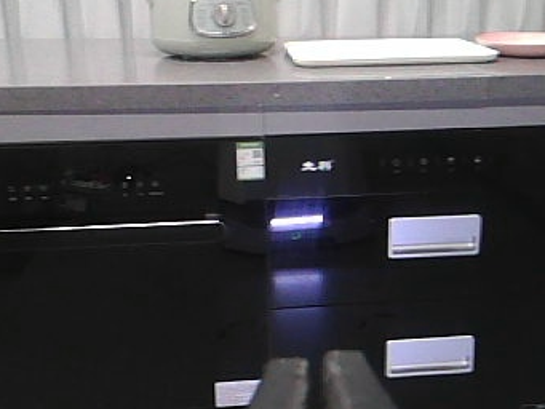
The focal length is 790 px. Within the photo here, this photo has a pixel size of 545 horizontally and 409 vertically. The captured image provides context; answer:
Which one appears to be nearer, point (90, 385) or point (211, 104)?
point (211, 104)

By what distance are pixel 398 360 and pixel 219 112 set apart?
1.860 feet

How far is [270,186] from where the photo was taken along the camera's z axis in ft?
4.340

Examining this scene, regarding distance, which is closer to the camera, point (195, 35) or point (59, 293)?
point (59, 293)

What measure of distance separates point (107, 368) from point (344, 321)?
423mm

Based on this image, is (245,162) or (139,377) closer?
(245,162)

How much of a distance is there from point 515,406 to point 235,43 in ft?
2.845

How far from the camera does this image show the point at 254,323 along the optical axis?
55.12 inches

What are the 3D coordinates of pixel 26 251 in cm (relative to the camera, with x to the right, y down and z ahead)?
(-40.0, 7.7, 131.3)

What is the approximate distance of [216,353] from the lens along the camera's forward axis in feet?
4.631

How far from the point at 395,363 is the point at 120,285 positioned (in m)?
0.518

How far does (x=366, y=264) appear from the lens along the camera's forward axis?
4.538 ft

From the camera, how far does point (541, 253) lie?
1.403 m

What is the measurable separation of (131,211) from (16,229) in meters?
0.185

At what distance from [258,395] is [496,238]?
4.423ft

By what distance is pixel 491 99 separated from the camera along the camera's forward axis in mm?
1319

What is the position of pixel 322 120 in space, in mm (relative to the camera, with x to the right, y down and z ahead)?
(81, -138, 1292)

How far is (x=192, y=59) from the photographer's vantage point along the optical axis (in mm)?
1484

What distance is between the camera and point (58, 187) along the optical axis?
129.3 centimetres

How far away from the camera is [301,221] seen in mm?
1347

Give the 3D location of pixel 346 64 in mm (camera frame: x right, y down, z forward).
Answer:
(130, -247, 1391)
